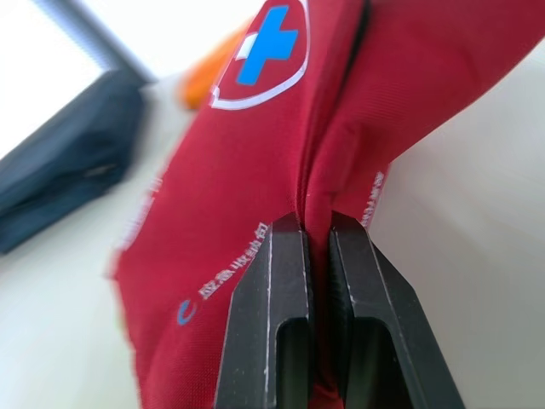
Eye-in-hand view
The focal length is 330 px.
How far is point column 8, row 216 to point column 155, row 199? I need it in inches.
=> I get 11.5 inches.
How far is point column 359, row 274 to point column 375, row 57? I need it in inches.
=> I get 2.4 inches.
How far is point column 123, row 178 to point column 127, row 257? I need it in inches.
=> I get 8.2 inches.
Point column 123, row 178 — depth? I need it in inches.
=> Depth: 13.4 inches.
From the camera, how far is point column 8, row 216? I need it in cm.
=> Its depth is about 34.5 centimeters.
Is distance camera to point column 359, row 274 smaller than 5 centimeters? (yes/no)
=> No
